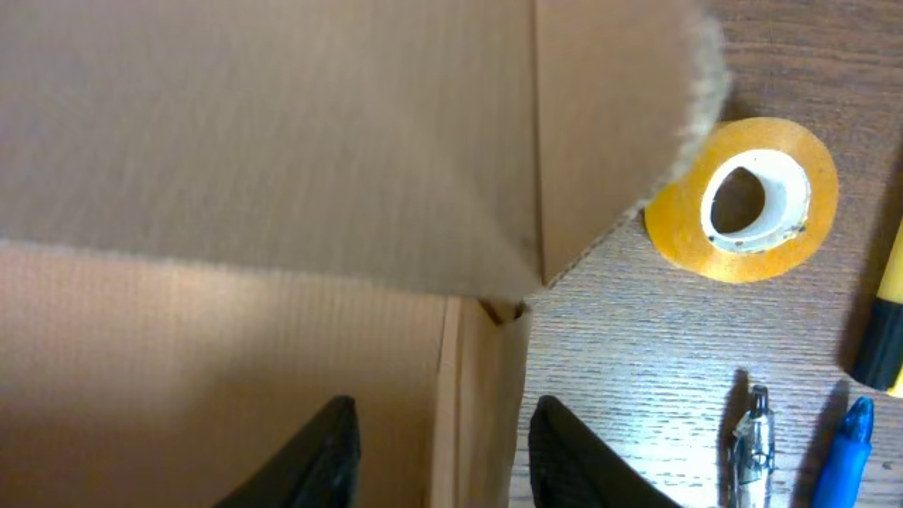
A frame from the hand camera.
In the pointing direction, the distance still to close between the jaws and the box at pixel <287, 291> is 7.0 centimetres.
Given the yellow tape roll at pixel <764, 146> and the blue-capped marker, the closer one to the gripper is the yellow tape roll.
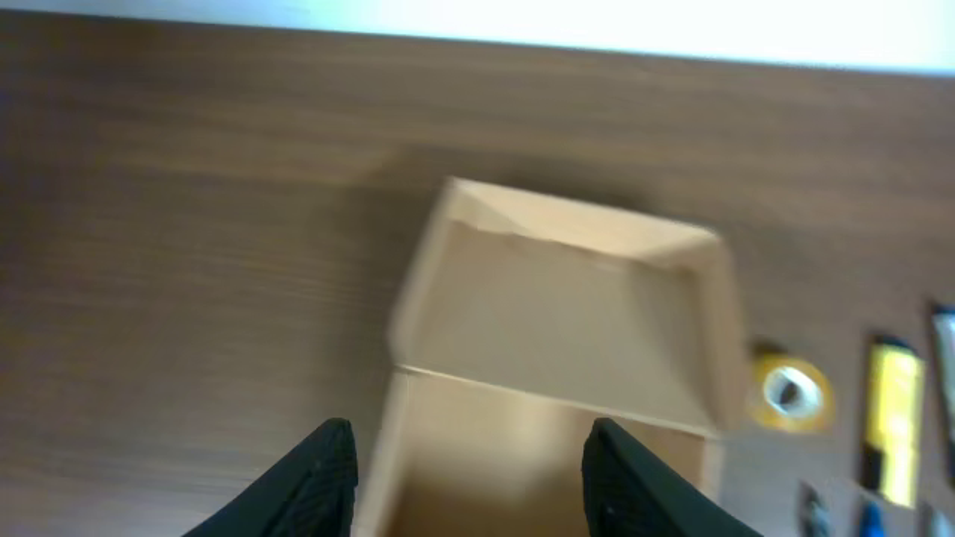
In the pointing direction, the distance still to close between the jaws and the yellow highlighter is 19.0 centimetres.
Given the yellow tape roll and the box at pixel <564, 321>, the closer one to the gripper is the box.
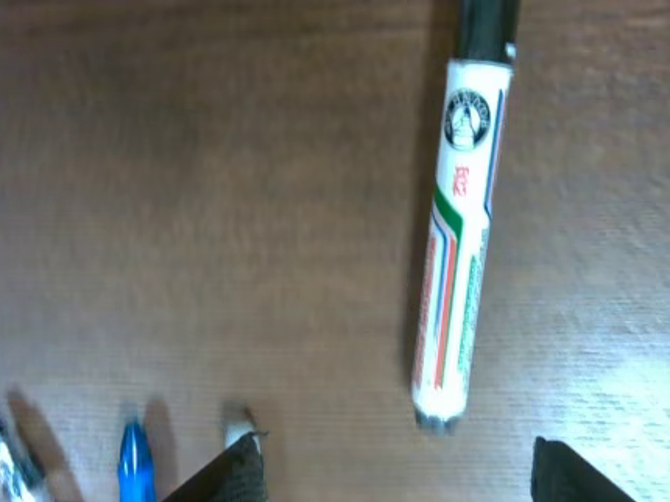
In the pointing direction, the distance still to close between the jaws and the blue-capped marker is 5.6 centimetres.
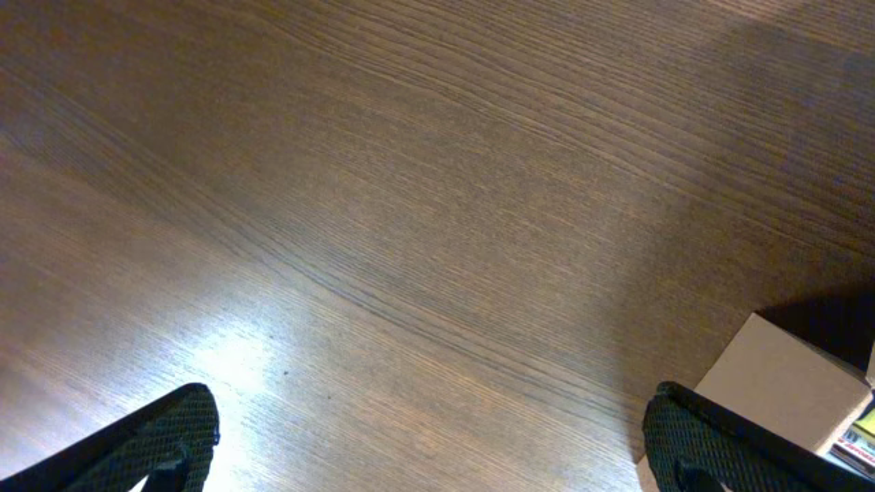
In the pointing direction, the distance still to close between the jaws and the box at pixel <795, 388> is 9.2 centimetres.
